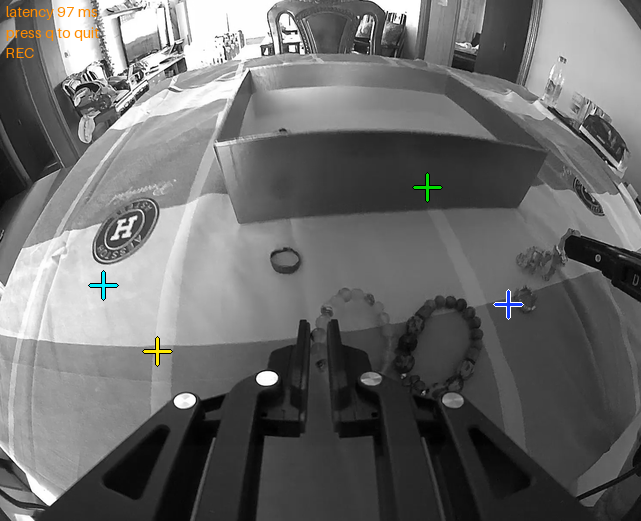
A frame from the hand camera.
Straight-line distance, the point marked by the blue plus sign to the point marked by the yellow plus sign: 24.4 cm.
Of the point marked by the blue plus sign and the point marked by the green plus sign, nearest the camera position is the point marked by the blue plus sign.
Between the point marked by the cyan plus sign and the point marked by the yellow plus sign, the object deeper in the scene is the point marked by the cyan plus sign.
